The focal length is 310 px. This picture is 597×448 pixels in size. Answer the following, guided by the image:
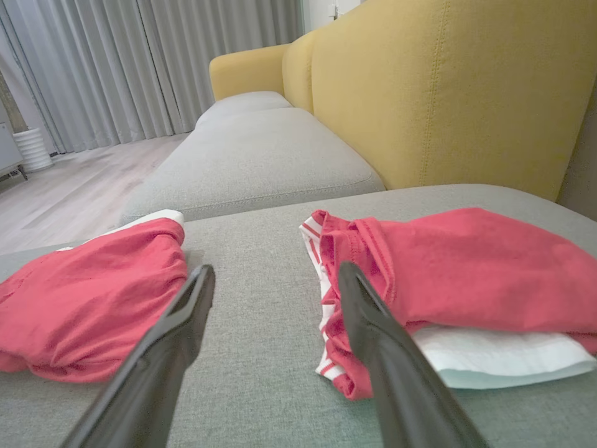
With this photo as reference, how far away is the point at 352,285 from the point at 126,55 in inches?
154.12

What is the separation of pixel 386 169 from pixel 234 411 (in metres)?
0.592

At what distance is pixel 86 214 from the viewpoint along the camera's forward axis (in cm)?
153.6

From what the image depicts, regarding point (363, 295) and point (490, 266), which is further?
point (490, 266)

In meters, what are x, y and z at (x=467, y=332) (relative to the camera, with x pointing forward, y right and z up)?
(0.185, 0.101, -0.065)

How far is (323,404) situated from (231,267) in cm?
15.4

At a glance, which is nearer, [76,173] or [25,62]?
[76,173]

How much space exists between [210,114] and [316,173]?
1484mm

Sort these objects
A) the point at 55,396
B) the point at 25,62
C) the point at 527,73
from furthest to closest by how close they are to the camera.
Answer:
the point at 25,62 > the point at 527,73 > the point at 55,396

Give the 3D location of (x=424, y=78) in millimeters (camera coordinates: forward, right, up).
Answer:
(527, 202, 234)

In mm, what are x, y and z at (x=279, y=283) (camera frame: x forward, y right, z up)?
(259, -16, -51)

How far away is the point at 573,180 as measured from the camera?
23.74 inches

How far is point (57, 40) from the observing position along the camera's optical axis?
2936 mm

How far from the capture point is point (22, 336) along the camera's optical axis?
17.9 centimetres

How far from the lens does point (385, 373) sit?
0.232 feet

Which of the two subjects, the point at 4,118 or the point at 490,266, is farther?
the point at 4,118

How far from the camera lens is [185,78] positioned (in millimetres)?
3288

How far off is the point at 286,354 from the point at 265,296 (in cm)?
6.0

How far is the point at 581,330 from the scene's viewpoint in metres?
0.187

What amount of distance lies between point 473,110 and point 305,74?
120.5 centimetres

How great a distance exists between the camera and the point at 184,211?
1.897 feet

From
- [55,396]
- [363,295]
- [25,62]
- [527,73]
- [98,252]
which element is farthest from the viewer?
[25,62]

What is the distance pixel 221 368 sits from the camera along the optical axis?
0.187 m
